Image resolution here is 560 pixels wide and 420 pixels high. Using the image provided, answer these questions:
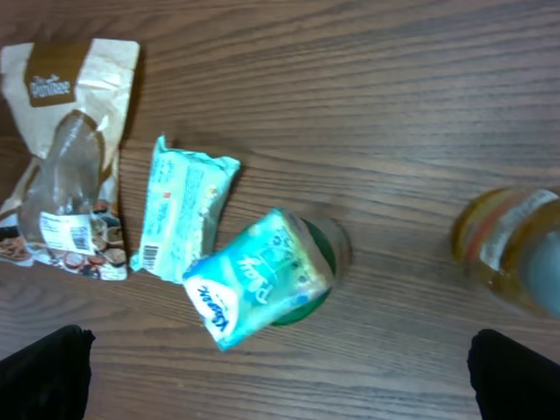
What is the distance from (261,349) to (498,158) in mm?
238

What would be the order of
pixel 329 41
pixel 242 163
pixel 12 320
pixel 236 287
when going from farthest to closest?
pixel 12 320 > pixel 242 163 > pixel 329 41 > pixel 236 287

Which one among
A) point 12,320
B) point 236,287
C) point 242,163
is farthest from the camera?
point 12,320

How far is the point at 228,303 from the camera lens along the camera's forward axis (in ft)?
0.690

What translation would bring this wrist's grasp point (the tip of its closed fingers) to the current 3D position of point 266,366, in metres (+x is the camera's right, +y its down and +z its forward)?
(-0.013, 0.100, 0.228)

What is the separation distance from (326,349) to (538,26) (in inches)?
11.00

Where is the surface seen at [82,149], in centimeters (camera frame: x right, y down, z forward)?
(-17.7, -5.4, 34.1)

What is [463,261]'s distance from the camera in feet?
0.707

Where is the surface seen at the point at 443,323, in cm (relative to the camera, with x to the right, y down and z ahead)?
(12.0, 8.3, 27.4)

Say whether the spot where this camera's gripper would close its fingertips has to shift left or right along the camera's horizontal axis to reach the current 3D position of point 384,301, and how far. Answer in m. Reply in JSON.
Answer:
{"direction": "right", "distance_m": 0.078}

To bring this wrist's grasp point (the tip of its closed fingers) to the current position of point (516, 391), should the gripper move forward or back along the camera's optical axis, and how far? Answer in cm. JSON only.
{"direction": "back", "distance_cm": 1.9}

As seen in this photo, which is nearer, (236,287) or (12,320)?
(236,287)

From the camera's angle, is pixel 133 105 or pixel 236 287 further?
pixel 133 105

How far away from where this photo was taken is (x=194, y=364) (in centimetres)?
34.9

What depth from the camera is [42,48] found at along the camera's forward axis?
36.2 cm

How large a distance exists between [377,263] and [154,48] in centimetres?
27.9

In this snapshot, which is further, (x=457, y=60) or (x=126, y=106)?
(x=126, y=106)

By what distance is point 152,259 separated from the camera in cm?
33.6

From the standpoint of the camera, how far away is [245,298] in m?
0.206

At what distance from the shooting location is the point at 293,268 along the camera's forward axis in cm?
19.6

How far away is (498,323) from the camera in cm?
26.1

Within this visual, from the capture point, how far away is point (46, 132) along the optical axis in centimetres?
35.9

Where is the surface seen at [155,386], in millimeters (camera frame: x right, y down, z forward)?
(-119, 170, 365)

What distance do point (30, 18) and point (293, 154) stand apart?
1.099 feet

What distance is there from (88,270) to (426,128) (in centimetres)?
32.3

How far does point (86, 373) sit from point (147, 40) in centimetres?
33.7

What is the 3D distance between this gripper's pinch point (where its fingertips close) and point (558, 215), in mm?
105
